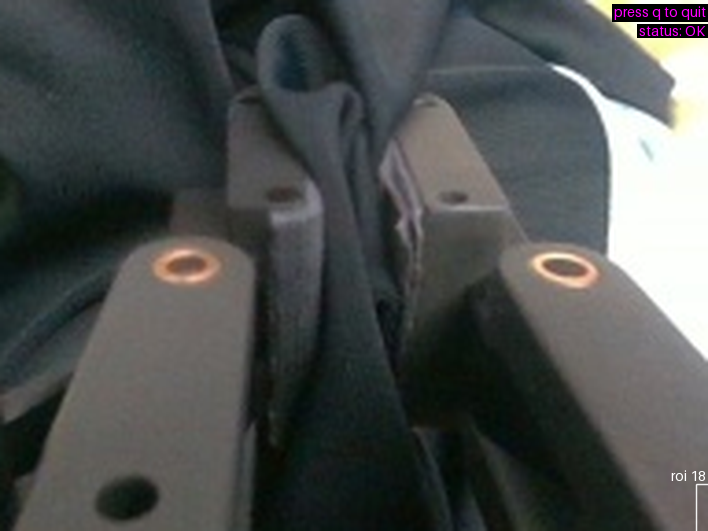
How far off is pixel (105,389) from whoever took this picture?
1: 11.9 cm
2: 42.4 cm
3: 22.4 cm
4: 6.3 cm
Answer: 4
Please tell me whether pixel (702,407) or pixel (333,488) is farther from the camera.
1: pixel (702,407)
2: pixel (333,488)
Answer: 2
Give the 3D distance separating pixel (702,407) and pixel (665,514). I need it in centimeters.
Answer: 1.3 cm
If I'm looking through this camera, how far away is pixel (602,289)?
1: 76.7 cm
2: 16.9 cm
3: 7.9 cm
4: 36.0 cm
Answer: 3
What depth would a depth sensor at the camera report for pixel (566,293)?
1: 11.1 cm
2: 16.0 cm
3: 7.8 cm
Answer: 3
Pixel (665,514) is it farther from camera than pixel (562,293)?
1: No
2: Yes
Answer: 1
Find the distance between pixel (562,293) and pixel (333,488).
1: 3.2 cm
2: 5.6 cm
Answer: 1
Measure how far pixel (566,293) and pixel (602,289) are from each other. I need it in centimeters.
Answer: 0.4 cm
